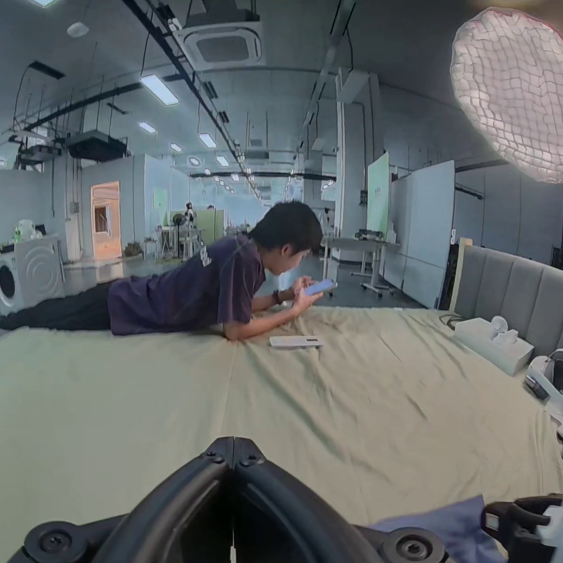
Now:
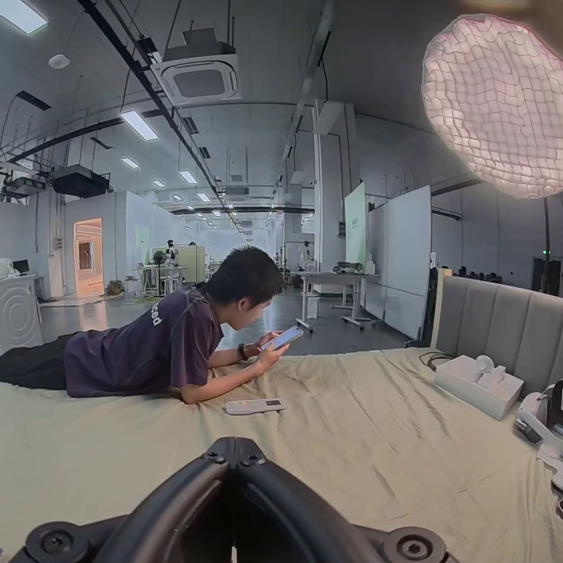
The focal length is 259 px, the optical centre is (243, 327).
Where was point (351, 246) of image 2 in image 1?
[372, 214]
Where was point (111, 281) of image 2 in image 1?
[129, 243]
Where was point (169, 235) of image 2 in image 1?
[187, 198]
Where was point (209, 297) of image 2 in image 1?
[255, 242]
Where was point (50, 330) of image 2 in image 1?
[71, 289]
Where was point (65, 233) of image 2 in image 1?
[81, 197]
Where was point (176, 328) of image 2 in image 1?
[225, 268]
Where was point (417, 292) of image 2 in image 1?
[437, 264]
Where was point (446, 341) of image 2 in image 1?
[463, 306]
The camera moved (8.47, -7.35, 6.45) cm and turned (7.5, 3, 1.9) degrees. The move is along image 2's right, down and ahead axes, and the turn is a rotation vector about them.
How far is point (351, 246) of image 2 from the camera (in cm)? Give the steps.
Match in image 1: (372, 214)
Lens distortion: too large to triangulate
Estimated depth ≈ 415.5 cm
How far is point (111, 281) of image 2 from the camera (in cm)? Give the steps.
Match in image 1: (129, 243)
Lens distortion: too large to triangulate
Estimated depth ≈ 658.8 cm
